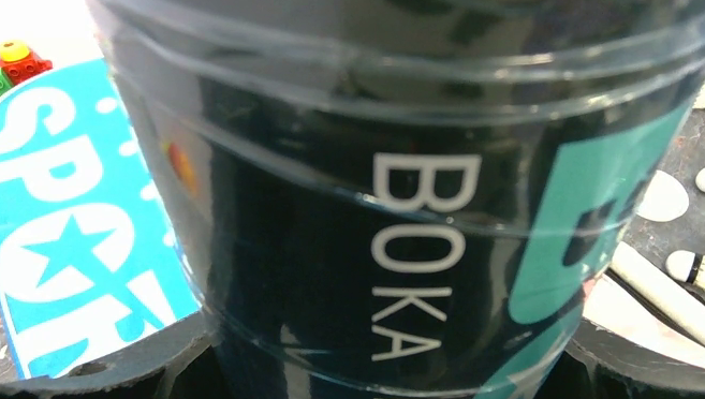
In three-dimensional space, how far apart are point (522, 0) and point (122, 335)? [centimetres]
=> approx 38.7 centimetres
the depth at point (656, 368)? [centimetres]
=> 6.7 centimetres from the camera.
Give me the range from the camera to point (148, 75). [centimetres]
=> It's about 4.9 centimetres away.
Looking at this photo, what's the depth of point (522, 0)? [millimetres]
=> The depth is 39 millimetres.
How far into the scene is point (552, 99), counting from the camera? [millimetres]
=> 42 millimetres from the camera.
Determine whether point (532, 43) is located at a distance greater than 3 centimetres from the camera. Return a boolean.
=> true
